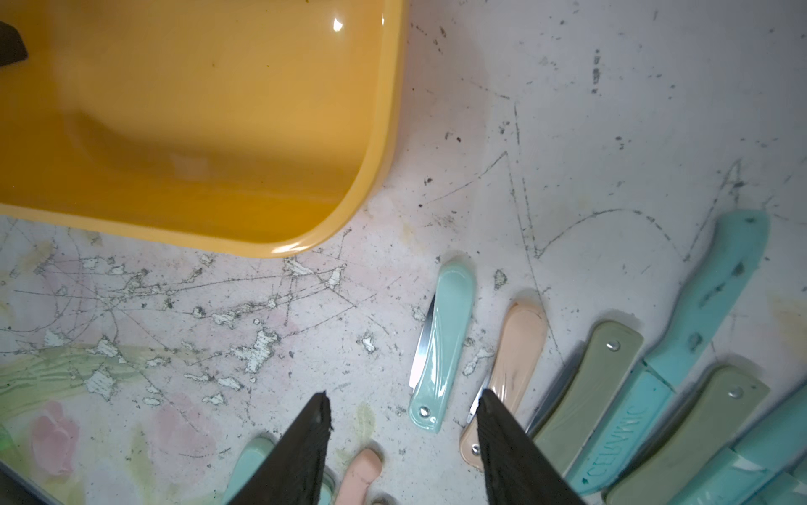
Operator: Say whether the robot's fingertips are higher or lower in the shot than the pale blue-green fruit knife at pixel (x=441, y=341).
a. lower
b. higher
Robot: a. lower
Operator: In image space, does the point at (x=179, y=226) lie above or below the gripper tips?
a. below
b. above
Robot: b. above
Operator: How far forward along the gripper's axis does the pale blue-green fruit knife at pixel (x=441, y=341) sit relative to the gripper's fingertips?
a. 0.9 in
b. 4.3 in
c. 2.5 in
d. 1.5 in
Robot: c. 2.5 in
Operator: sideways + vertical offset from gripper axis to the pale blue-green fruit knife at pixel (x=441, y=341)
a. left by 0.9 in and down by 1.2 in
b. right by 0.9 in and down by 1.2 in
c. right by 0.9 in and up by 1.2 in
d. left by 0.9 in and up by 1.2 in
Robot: b. right by 0.9 in and down by 1.2 in
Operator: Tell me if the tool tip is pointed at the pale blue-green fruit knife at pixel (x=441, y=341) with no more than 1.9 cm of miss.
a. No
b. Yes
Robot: a. No
